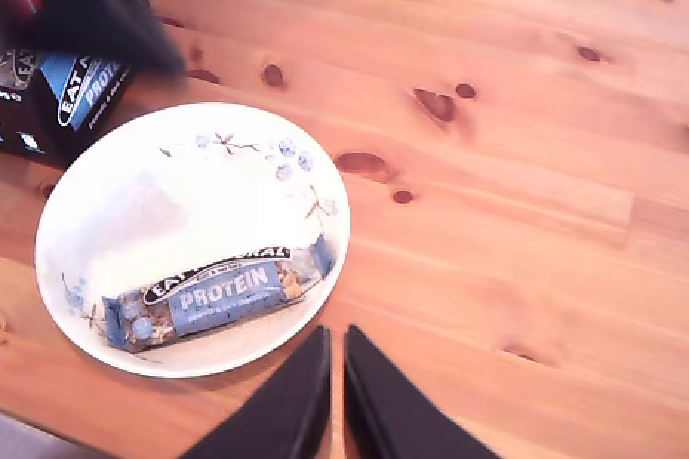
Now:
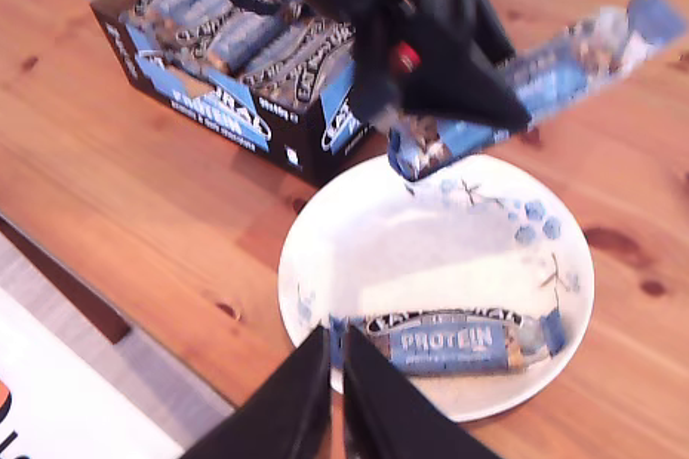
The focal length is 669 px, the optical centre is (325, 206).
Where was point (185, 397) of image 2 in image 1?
[0, 428]
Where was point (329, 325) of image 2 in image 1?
[104, 307]
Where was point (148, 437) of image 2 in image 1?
out of view
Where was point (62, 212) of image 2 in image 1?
out of view
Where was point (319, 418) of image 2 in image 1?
on the gripper
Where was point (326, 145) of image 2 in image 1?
[65, 122]
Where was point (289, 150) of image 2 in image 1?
[24, 135]
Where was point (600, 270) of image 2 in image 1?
[355, 190]
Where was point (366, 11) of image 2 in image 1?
moved
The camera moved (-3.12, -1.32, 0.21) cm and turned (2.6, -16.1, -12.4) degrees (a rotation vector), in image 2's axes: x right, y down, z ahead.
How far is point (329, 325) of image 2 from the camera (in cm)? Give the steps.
In image 1: (104, 307)
Lens distortion: small
Corrected for the turn = (104, 307) rotated by (-2.6, 16.1, 12.4) degrees = (279, 304)
Parallax in x = 279 - 329 = -50 px
Pixels from centre = 279 - 325 = -46 px
Depth = (focal length * move right - pixels from centre * move ahead) / parallax = (669 * (-3.12) - (-46) * 0.21) / (-50) = (-2087.28 - (-9.66)) / (-50) = -2077.62 / (-50) = 41.6 cm
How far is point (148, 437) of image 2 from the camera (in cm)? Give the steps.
In image 1: out of view, so can't triangulate
Estimated depth: about 41.0 cm
